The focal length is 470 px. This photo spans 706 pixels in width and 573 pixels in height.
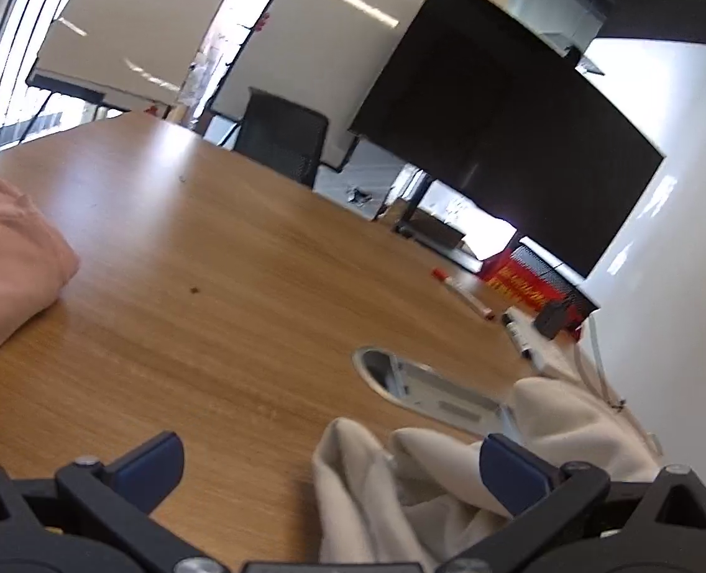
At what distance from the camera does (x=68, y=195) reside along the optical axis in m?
0.368

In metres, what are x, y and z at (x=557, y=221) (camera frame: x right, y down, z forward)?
(0.794, -0.263, 1.665)

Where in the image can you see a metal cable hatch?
(427, 386)

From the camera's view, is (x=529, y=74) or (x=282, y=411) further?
(x=529, y=74)

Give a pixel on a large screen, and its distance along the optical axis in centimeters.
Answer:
[508, 125], 149.5 centimeters

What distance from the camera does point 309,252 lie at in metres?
0.568

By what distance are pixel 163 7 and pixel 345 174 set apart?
917 mm

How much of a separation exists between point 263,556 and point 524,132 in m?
1.625

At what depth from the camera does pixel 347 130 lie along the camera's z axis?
156.2cm

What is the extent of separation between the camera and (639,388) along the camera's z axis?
5.352 ft

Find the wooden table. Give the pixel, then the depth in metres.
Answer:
[222,268], 0.410 metres

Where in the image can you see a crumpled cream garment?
(465,473)

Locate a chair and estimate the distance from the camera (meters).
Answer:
(284, 138), 1.337 meters

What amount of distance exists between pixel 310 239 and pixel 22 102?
5.051ft

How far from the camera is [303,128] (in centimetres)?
137.3

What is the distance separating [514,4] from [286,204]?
3208mm

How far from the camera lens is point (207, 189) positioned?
1.890ft

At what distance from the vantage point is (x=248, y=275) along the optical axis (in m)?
0.425

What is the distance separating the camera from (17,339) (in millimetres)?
206

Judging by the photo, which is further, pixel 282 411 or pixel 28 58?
pixel 28 58

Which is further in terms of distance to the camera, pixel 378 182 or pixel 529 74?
pixel 378 182

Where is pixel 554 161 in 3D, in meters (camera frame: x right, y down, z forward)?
(0.744, -0.476, 1.556)
